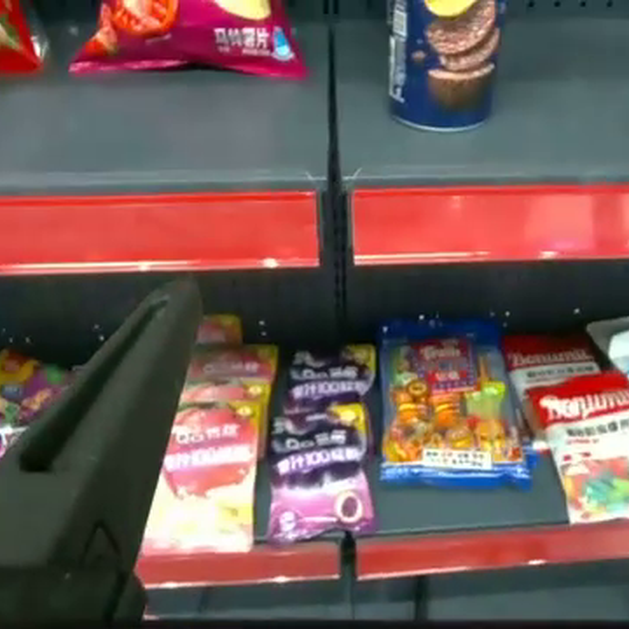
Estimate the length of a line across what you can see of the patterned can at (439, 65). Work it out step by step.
Actual size ≈ 6.3 cm
Opposite edges: (390, 65), (495, 65)
Size in pixels = 495 − 390 = 105 px
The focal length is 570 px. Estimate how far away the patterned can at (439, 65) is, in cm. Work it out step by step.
Depth = focal length × actual size / size in pixels = 570 × 6.3 / 105 = 34.2 cm
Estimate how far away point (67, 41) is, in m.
0.454
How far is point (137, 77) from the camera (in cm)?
41.5
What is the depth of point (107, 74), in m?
0.419
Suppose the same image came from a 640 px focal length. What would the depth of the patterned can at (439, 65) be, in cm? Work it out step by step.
Depth = focal length × actual size / size in pixels = 640 × 6.3 / 105 = 38.4 cm
